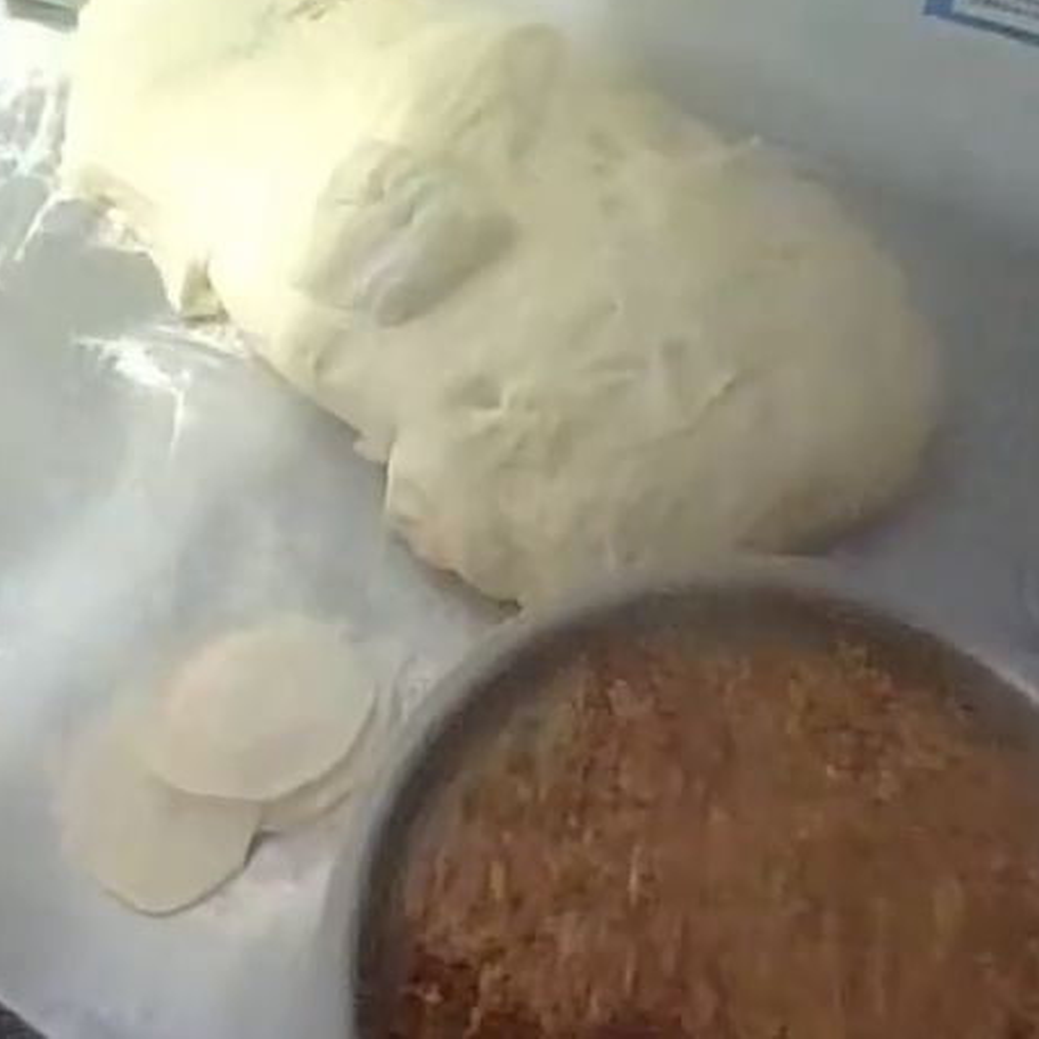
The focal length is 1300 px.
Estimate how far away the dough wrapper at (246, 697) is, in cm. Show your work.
Opposite edges: (154, 706), (374, 706)
Actual span: about 12.7 cm
Apparent span = 374 - 154 = 220 px
Depth = focal length * actual span / apparent span = 1300 * 12.7 / 220 = 75.0 cm
